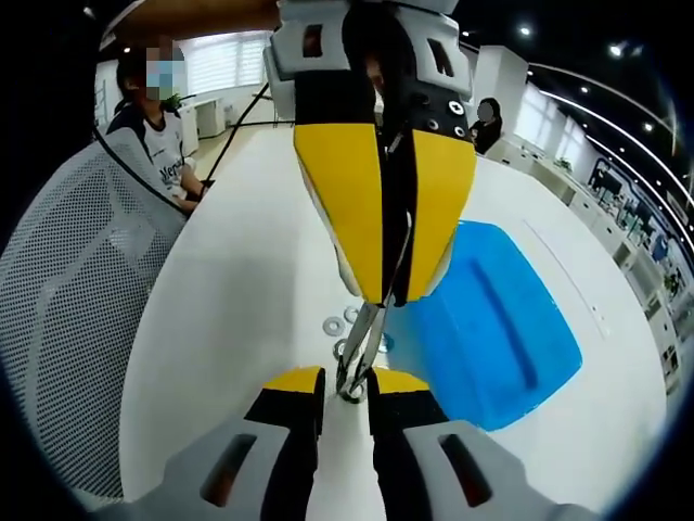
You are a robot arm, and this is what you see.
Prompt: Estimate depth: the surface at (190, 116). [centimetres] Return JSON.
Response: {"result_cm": 208.4}

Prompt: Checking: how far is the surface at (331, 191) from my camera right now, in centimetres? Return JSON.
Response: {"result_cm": 5.2}

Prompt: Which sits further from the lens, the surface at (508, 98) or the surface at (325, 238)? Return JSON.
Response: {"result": "surface at (508, 98)"}

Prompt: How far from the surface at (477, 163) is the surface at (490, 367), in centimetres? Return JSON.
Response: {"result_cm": 67.8}

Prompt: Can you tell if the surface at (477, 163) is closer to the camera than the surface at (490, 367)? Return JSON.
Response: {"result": false}

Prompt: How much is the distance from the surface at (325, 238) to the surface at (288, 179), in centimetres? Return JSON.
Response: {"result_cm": 15.1}

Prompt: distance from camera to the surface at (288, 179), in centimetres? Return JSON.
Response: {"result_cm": 32.3}

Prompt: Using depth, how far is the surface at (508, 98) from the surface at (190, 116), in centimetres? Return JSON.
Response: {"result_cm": 513.7}

